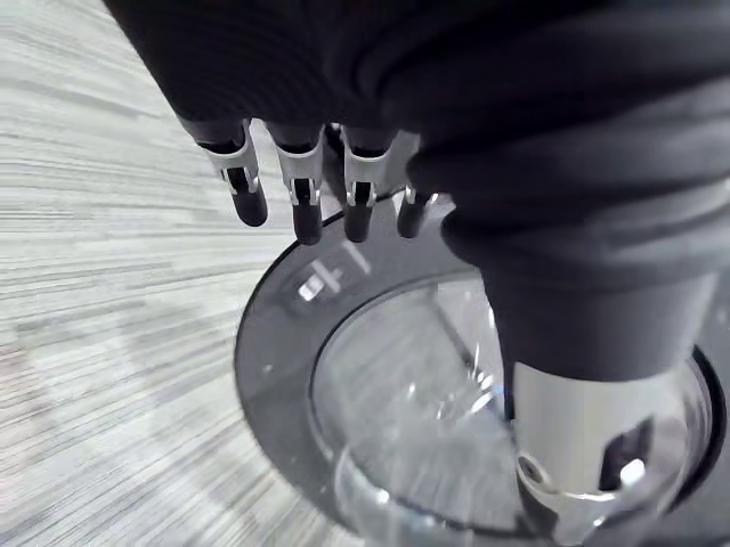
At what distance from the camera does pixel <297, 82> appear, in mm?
Around 78 mm.

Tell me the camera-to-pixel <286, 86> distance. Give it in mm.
Around 79 mm.

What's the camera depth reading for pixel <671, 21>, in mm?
Around 40 mm.

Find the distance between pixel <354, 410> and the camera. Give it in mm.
Around 273 mm.

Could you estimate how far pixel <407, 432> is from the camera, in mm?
Around 268 mm.

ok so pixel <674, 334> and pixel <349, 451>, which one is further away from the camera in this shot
Pixel <349, 451>.

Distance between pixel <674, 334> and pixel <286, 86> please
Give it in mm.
Around 98 mm.

